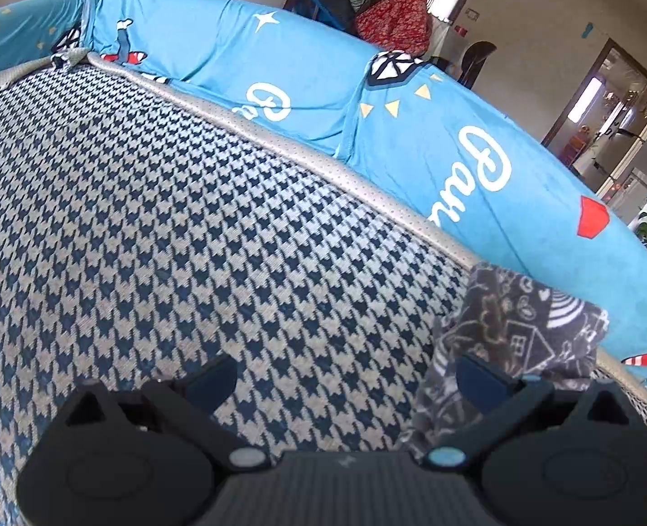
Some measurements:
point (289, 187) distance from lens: 382 millimeters.
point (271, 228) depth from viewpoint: 329 millimeters.
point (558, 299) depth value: 221 millimeters.
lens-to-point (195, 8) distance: 416 millimeters.
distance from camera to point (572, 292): 378 millimeters.
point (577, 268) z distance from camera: 366 millimeters.
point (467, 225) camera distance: 406 millimeters.
